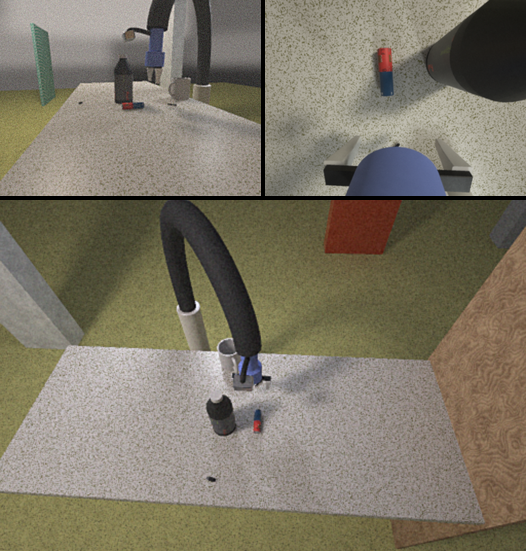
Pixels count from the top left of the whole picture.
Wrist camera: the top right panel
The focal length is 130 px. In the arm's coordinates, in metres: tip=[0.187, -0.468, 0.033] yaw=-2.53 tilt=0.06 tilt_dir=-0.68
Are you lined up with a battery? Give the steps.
Battery: pixel (385, 71)
Where the gripper would land: (399, 114)
Error right in the image ≈ -0.022 m
Error up in the image ≈ 0.074 m
Image right, in the arm's axes = (cos(yaw), sin(yaw)) = (cos(-2.53), sin(-2.53)) = (-0.819, -0.574)
Image up, in the arm's axes = (-sin(yaw), cos(yaw)) = (0.574, -0.819)
Move = error right · image right + error up · image up = -0.022 · (-0.819, -0.574) + 0.074 · (0.574, -0.819) = (0.060, -0.048) m
Target = tip + move = (0.187, -0.468) + (0.060, -0.048) = (0.247, -0.516) m
Length of the move = √(0.060² + (-0.048)²) = 0.077 m
Lined up (within 0.02 m)? 0.077 ≥ 0.02, so no
